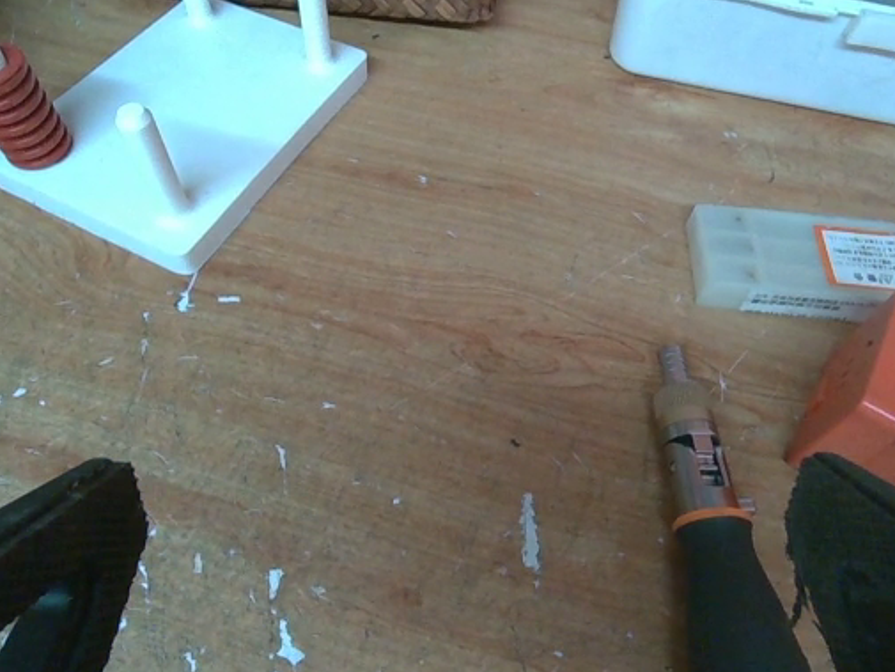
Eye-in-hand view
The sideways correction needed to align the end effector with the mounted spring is 19 centimeters to the left.
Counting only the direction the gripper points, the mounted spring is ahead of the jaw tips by 21 centimeters.
